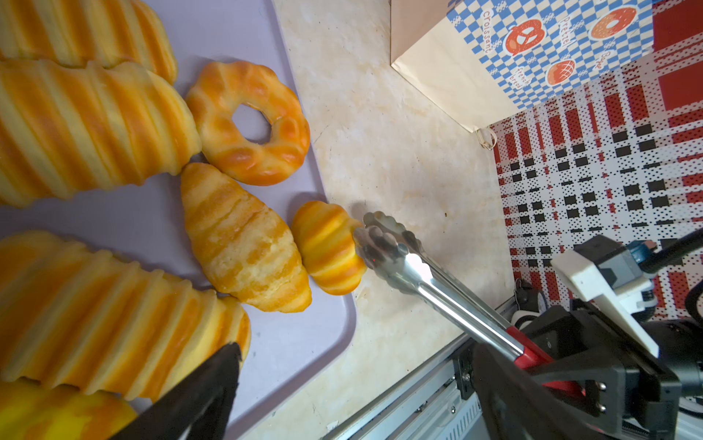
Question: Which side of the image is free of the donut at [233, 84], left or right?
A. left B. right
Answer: B

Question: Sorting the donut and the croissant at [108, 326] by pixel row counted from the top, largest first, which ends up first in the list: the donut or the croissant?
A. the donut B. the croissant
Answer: B

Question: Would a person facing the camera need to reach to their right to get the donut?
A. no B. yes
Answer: B

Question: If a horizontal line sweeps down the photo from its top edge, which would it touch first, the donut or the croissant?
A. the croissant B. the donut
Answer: B

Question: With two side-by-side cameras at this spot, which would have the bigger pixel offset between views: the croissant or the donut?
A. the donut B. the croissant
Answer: B

